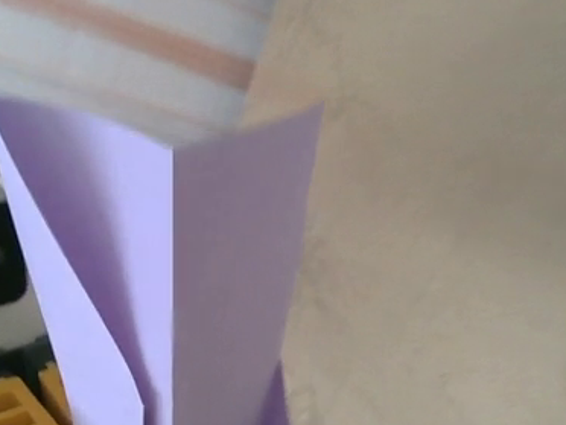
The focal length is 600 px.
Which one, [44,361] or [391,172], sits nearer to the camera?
[44,361]

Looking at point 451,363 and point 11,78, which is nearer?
point 451,363

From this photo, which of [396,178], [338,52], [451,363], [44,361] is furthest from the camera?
[338,52]

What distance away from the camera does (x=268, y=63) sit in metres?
0.654

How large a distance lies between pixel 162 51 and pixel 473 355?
497mm

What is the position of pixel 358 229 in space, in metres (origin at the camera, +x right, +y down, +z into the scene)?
(0.054, 0.013, 0.443)

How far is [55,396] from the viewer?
18.2 centimetres

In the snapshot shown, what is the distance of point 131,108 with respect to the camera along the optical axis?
67.8 centimetres

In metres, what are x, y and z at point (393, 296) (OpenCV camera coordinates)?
(0.071, 0.055, 0.392)

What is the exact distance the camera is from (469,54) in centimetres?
38.9

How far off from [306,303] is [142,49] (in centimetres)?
36.3

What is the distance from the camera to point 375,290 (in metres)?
0.411

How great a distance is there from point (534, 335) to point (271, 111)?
383mm

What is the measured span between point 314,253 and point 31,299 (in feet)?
0.973

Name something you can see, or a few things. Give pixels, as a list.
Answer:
- paper plane (221,320)

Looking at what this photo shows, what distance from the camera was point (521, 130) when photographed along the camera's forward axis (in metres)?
0.340

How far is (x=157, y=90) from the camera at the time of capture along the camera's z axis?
0.685 m

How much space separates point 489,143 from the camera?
0.356 meters
